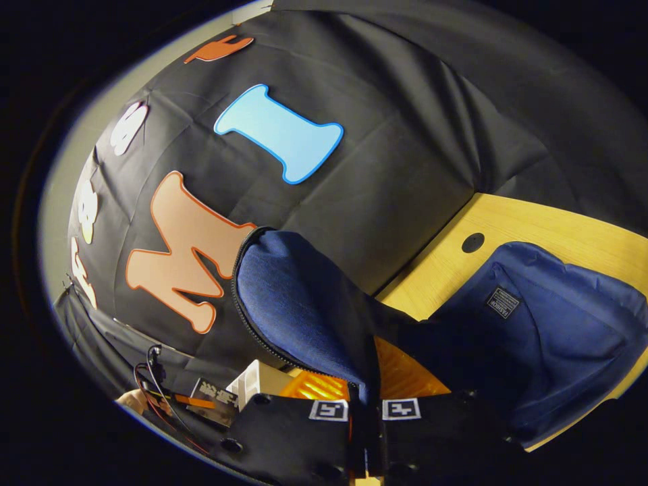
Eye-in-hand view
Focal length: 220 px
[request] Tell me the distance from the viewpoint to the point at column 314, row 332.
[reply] 3.6 inches
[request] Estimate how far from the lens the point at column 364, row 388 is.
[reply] 2.9 inches
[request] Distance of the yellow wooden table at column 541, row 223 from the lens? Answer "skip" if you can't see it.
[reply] 9.8 inches
